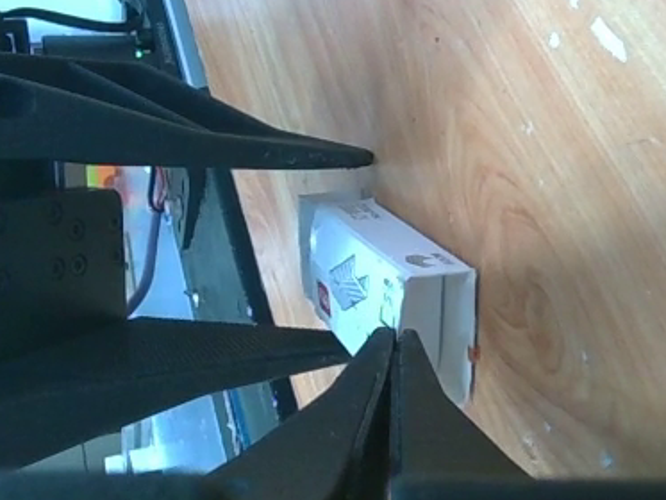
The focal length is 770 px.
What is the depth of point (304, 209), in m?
0.202
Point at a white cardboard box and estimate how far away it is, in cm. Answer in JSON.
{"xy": [384, 279], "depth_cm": 15.8}
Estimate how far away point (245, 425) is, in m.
0.379
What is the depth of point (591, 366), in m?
0.124
